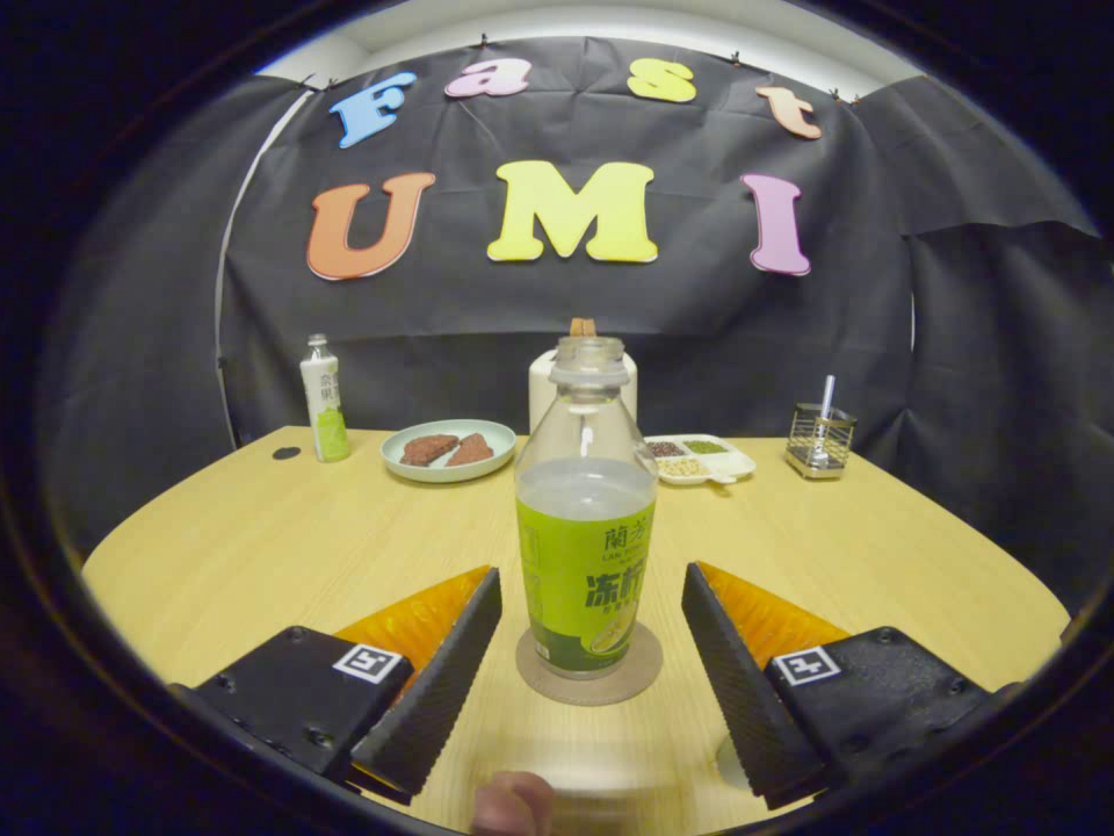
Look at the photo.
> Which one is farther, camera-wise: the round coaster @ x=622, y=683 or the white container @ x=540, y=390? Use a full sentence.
Depth comparison of the round coaster @ x=622, y=683 and the white container @ x=540, y=390: the farther is the white container.
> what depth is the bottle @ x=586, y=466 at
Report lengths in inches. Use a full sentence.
The depth of the bottle @ x=586, y=466 is 5.4 in.
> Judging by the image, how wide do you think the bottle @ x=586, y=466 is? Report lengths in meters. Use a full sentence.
A grasp on the bottle @ x=586, y=466 requires a jaw opening of about 0.053 m.
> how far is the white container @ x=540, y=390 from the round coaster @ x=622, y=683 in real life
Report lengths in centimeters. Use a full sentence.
distance from the round coaster @ x=622, y=683 to the white container @ x=540, y=390 is roughly 30.9 cm
